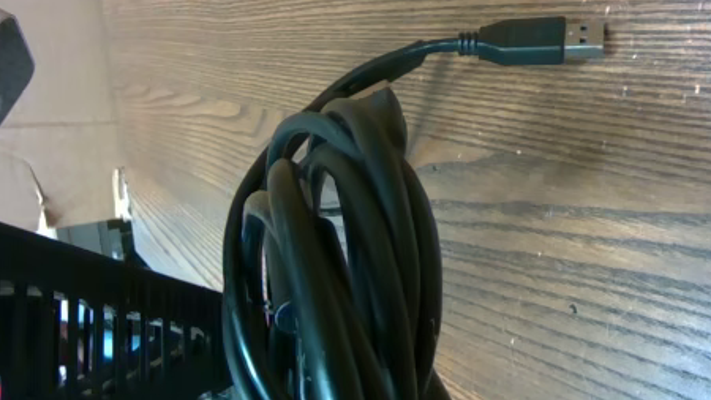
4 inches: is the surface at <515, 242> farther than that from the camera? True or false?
True

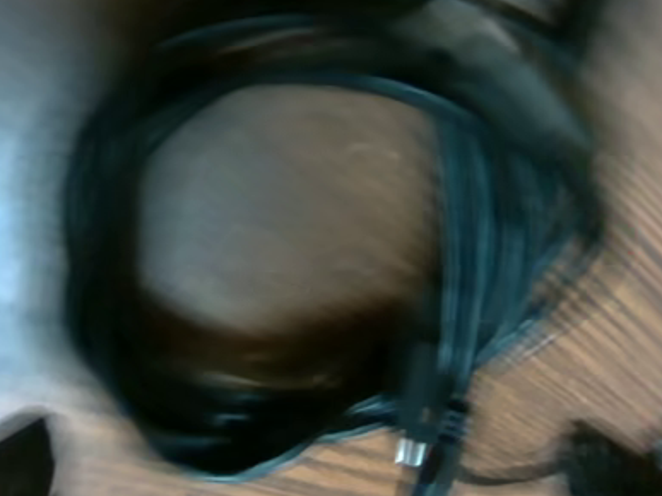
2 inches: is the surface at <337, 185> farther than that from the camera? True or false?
True

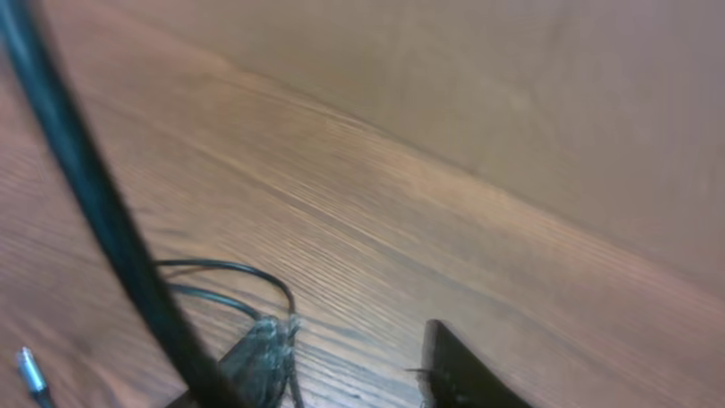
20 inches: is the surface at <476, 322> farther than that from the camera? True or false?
False

